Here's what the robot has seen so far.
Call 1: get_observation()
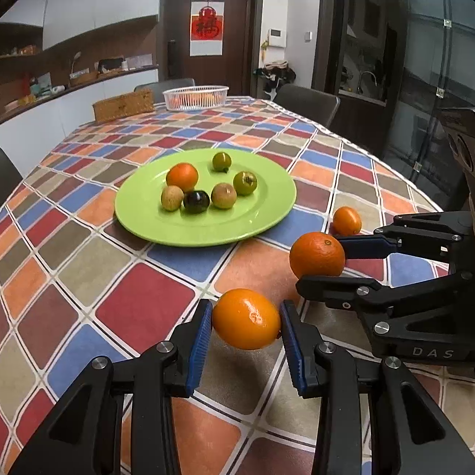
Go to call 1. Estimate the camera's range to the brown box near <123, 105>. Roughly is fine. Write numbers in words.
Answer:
sixty-seven centimetres
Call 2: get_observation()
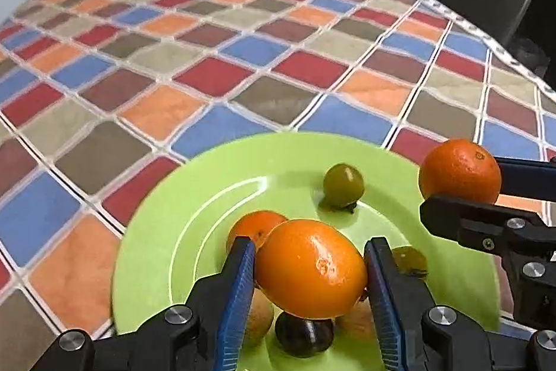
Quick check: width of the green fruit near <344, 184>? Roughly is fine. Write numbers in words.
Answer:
three centimetres
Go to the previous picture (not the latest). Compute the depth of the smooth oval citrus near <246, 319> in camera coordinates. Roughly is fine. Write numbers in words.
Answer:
eleven centimetres
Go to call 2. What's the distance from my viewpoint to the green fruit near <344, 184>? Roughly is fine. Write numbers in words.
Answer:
twenty-three centimetres
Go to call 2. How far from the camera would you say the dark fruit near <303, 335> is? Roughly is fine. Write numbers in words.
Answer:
sixteen centimetres
